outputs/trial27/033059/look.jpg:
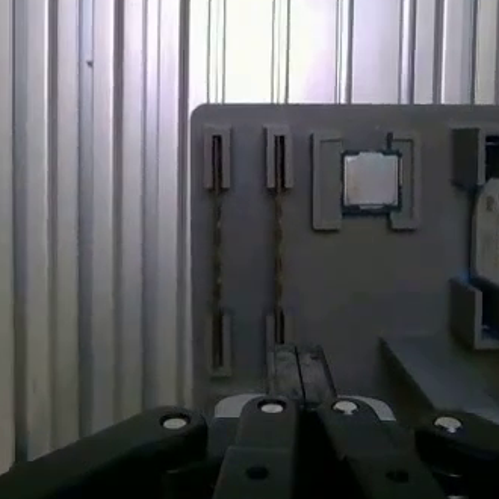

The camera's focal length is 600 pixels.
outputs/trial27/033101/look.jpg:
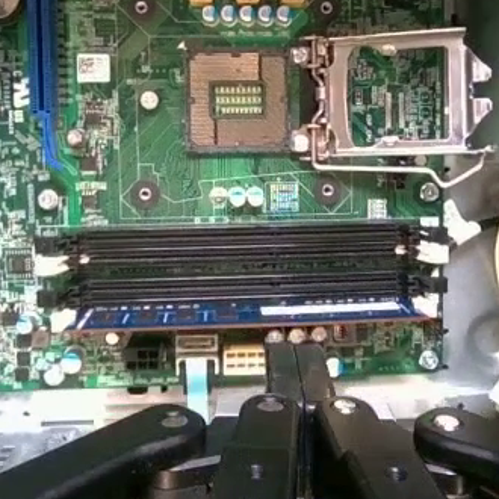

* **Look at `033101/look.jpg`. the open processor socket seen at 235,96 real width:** 39 mm.
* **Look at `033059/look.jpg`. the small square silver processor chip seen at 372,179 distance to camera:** 353 mm.
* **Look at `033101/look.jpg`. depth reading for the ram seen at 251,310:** 233 mm.
